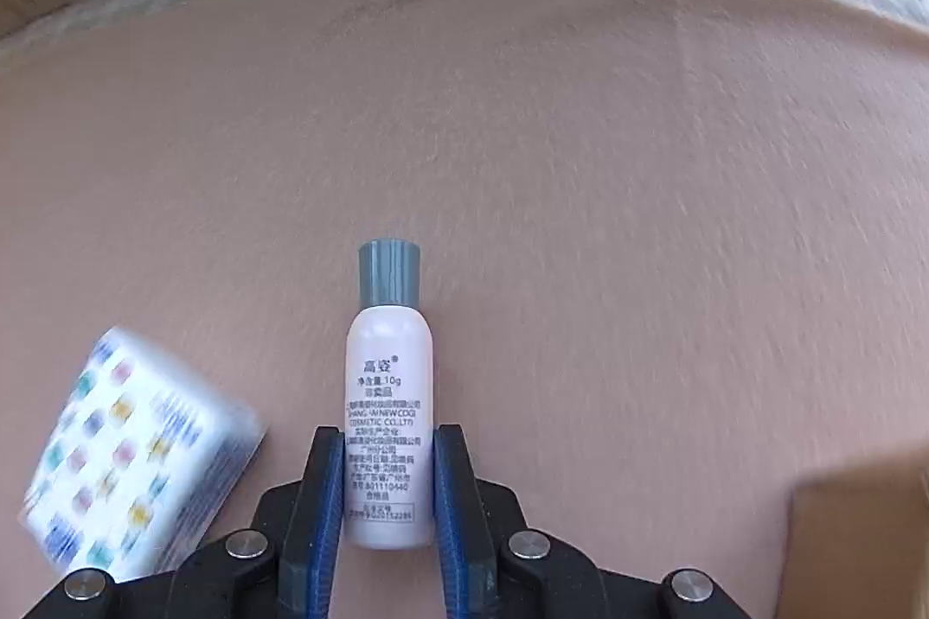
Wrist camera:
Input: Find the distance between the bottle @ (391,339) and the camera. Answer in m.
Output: 0.12 meters
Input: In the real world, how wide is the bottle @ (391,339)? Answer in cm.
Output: 2 centimeters
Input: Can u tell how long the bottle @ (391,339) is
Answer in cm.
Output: 7 centimeters
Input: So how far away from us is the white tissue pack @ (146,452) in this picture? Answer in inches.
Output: 5 inches
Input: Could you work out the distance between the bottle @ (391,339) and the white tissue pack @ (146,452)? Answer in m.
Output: 0.08 meters
